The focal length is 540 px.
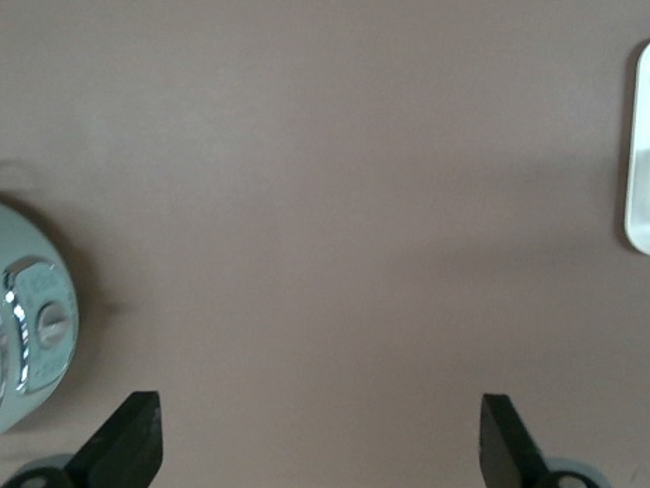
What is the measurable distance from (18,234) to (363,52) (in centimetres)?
37.4

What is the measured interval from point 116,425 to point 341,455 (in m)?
0.507

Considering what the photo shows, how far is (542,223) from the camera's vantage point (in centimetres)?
55.0

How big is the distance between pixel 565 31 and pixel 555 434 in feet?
1.393

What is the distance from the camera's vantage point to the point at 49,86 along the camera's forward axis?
0.555 metres

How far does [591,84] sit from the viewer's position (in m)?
0.525

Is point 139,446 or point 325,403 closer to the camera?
point 139,446

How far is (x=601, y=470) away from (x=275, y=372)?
374 millimetres

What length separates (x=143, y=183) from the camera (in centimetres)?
56.6

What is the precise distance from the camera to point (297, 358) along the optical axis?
23.15 inches

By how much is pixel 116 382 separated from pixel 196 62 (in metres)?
0.349

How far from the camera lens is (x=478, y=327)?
1.876ft

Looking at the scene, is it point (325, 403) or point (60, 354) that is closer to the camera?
point (60, 354)

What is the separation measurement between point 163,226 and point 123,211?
0.142ft

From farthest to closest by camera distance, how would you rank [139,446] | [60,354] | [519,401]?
[519,401], [60,354], [139,446]

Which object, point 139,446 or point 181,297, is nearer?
point 139,446

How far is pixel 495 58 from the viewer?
0.526 meters

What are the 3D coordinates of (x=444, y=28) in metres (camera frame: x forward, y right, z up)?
(0.524, 0.120, 0.214)

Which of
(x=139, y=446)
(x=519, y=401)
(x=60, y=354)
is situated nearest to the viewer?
(x=139, y=446)

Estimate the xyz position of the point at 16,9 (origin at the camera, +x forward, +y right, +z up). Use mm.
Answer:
(545, -308, 235)

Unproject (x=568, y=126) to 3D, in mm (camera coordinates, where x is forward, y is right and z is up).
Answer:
(533, 248, 119)

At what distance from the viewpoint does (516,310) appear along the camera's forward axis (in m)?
0.567

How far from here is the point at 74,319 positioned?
0.551 meters
